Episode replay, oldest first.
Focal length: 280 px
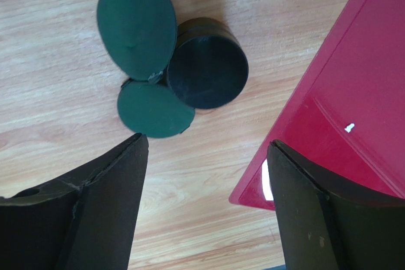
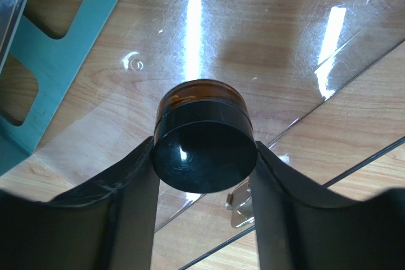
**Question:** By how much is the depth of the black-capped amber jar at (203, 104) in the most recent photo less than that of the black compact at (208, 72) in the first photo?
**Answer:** 3.9 centimetres

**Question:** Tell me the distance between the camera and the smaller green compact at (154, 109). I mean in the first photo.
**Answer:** 19.1 centimetres

